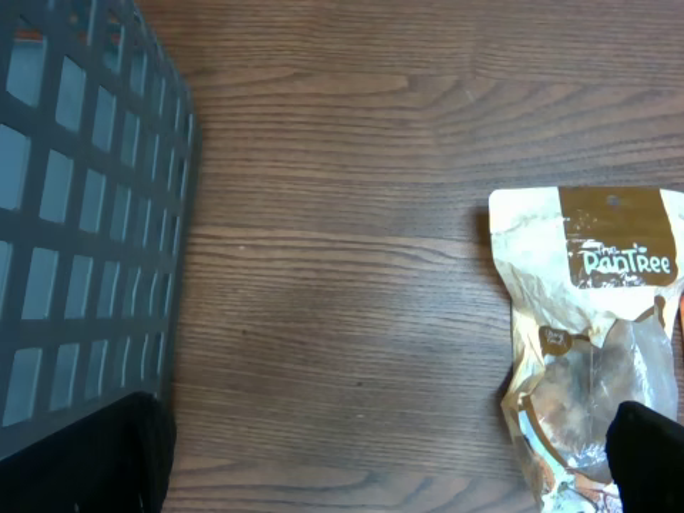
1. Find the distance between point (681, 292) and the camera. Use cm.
That's 27.0 centimetres.
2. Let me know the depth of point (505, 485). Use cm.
Around 29.9 centimetres.
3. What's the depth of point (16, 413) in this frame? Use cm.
Roughly 17.4 centimetres.
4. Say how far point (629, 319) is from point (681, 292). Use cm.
Close to 5.3 centimetres.
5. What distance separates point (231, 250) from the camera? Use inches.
Point (231, 250) sits about 13.5 inches away.
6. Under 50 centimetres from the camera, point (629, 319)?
yes
